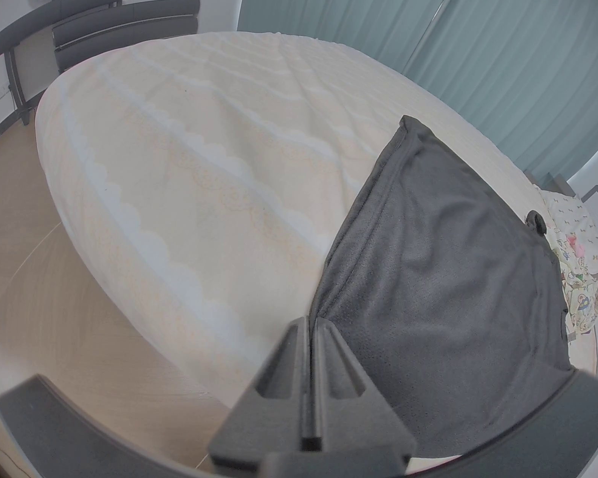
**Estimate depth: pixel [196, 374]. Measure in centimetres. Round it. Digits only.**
8

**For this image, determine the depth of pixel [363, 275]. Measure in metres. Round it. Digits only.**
0.12

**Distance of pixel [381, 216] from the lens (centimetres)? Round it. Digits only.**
14

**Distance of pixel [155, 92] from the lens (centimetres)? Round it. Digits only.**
16

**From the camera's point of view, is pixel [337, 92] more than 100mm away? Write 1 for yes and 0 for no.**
1

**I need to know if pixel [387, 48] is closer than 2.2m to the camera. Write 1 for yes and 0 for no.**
1

